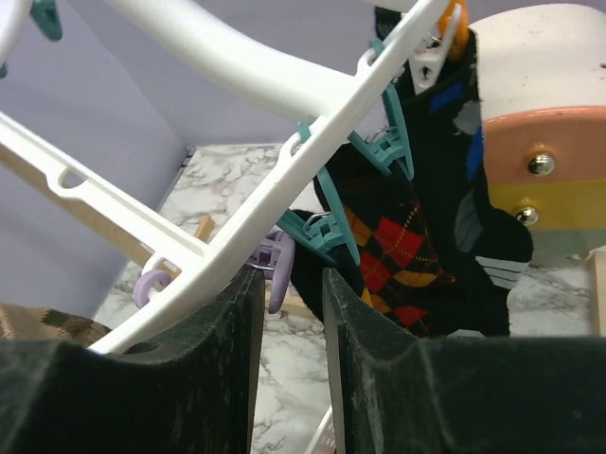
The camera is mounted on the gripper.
Query: i need the depth for point (590, 81)
Tell me briefly.
Result: Point (590, 81) sits 0.302 meters from the camera.
Query: does the camera sit more than 1 meter from point (57, 87)
Result: No.
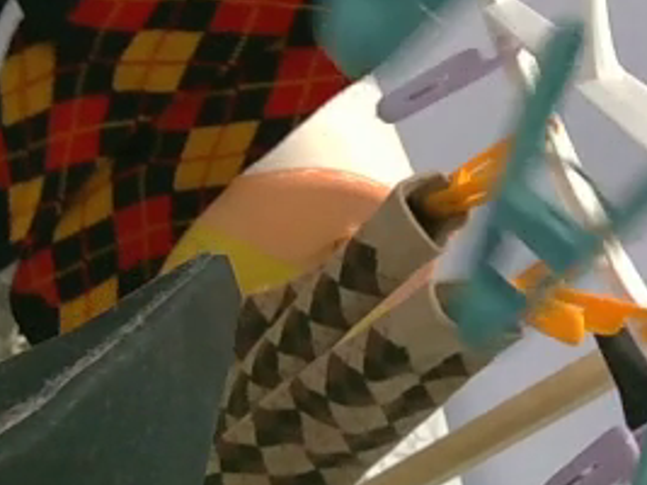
Query: i need the depth for point (636, 64)
Tell me briefly.
Result: Point (636, 64) sits 0.828 meters from the camera.
Query: does the camera sit more than 0.15 meters from point (98, 413)
Result: No.
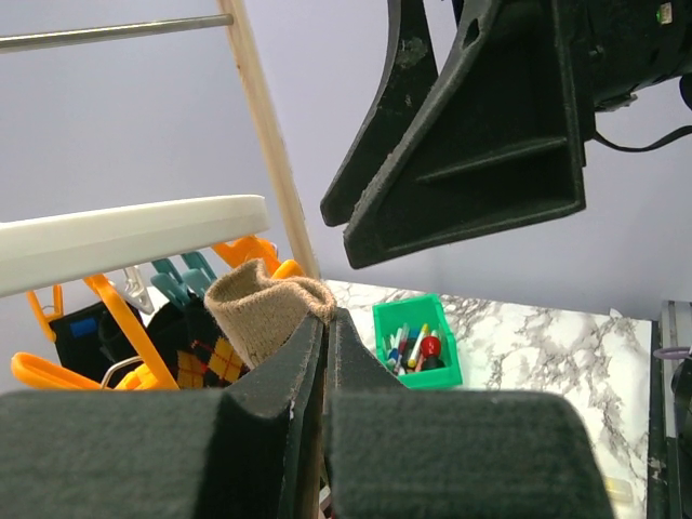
Query: i need the depth for point (225, 22)
Tell me briefly.
Result: Point (225, 22) sits 0.421 meters from the camera.
Query: does the camera sit more than 1.5 meters from point (65, 180)
Result: No.
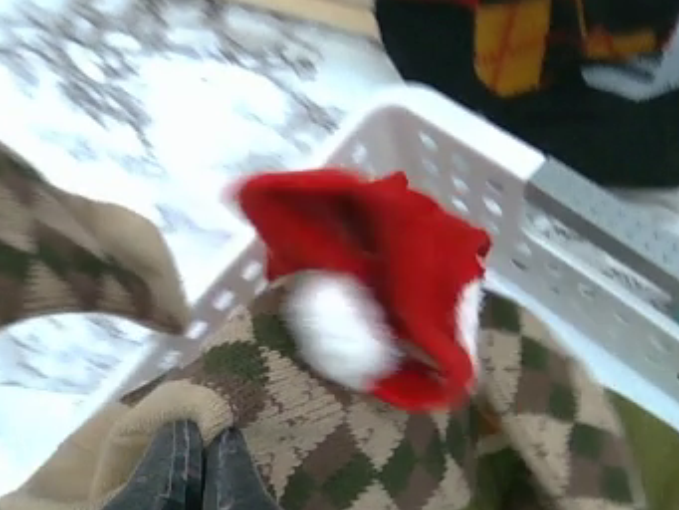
Query: i need the depth for point (2, 10)
Tell me briefly.
Result: Point (2, 10) sits 0.465 meters from the camera.
Query: does the camera sit more than 0.7 meters from point (524, 273)
Result: No.
